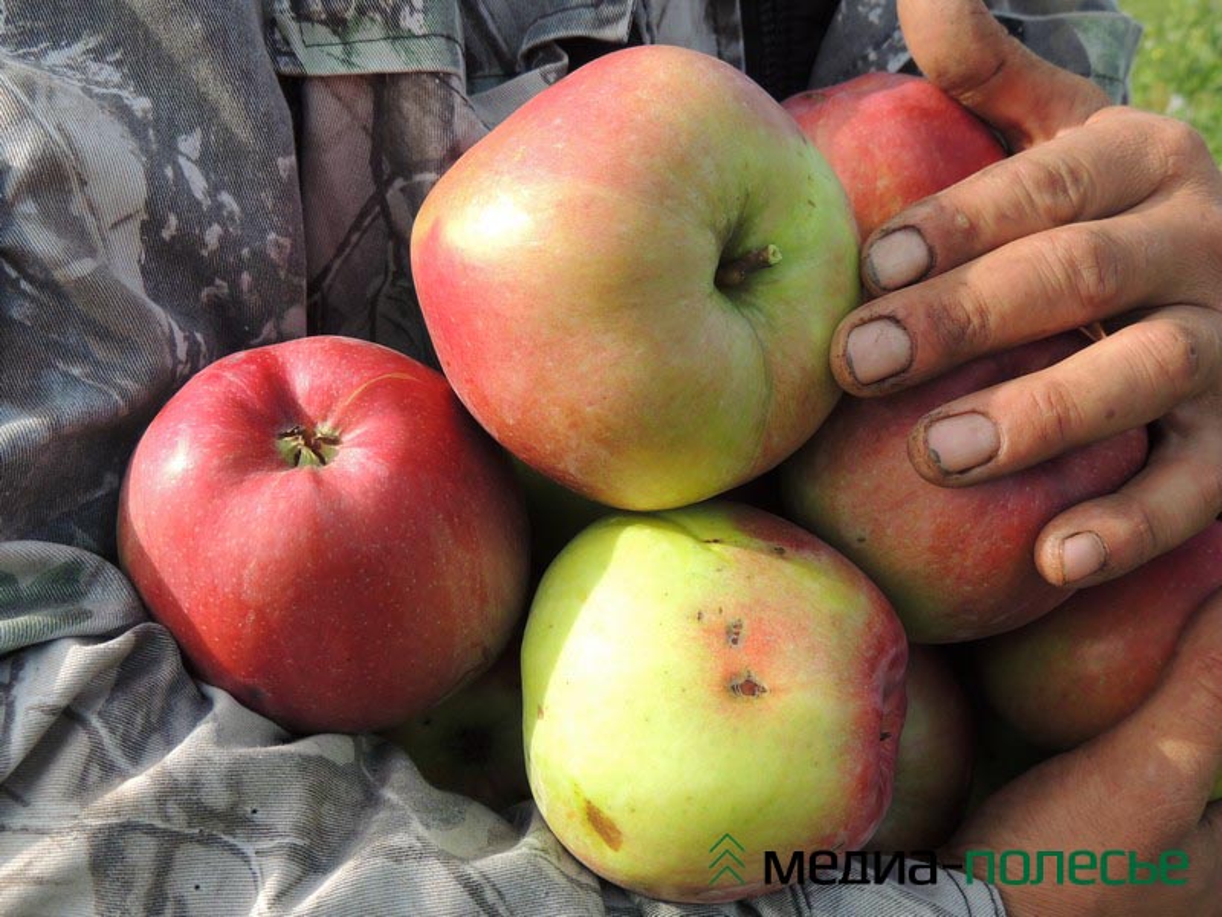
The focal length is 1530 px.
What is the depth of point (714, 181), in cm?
30.5
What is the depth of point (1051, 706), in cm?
35.8
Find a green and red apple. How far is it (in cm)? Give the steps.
Pixel: (640, 280)
Opposite edges: (627, 51), (654, 505)
Span in pixels = √((654 - 627)² + (505 - 51)²) = 455 px
Real span ≈ 9.1 cm
Distance = focal length · real span / span in pixels = 1530 · 9.1 / 455 = 30.6 cm
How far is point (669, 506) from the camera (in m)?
0.323
